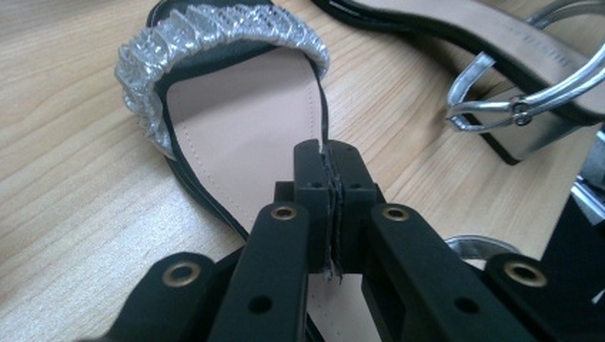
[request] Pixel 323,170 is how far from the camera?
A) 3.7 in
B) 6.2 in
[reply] A
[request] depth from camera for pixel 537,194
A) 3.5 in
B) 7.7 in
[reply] B
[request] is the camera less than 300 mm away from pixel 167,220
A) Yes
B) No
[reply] A
